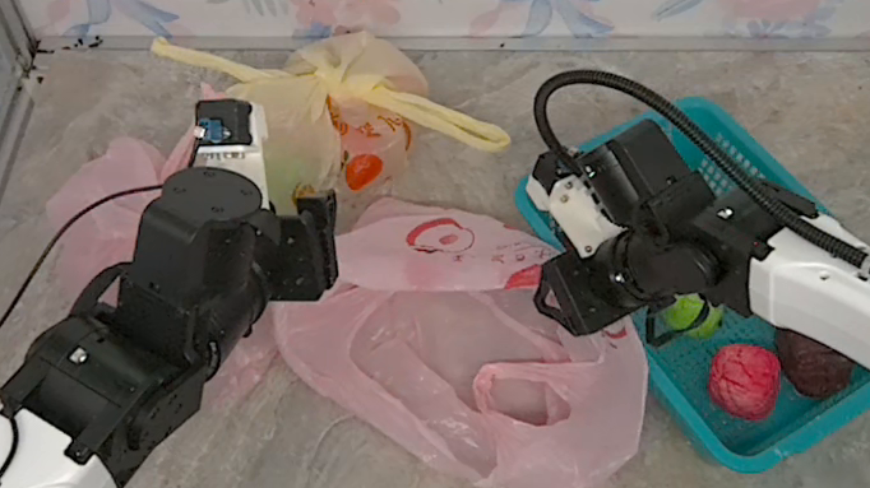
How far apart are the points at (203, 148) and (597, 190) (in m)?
0.287
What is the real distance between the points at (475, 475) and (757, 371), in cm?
28.8
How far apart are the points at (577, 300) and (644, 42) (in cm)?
59.5
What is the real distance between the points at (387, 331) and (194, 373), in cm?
45.7
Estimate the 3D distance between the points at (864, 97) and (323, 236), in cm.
82.2
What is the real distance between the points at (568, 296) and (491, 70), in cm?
50.3
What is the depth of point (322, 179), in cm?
102.0
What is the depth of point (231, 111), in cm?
62.5
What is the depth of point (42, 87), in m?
1.217
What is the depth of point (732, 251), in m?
0.590
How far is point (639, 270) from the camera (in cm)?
70.5
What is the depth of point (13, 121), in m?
1.198
